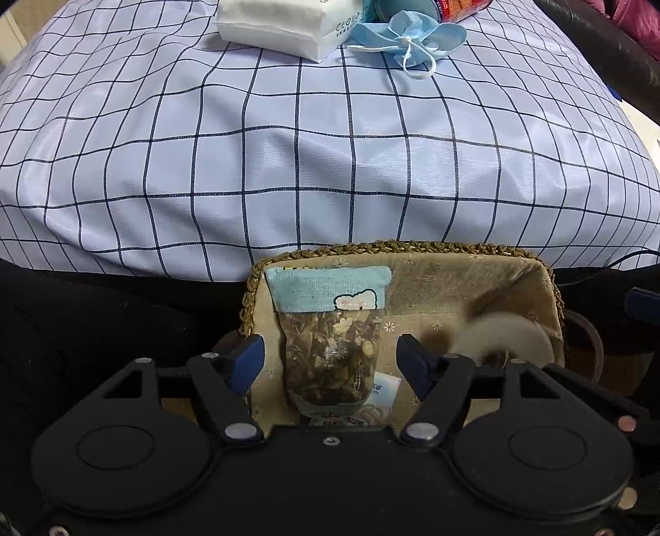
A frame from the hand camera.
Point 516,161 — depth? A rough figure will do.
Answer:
approximately 18 cm
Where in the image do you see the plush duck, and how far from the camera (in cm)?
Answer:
There isn't a plush duck in this view.
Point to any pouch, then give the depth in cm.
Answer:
330,330, 19 cm
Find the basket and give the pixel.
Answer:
453,249
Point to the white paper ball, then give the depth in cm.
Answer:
This image doesn't seem to have a white paper ball in it.
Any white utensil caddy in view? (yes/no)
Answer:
no
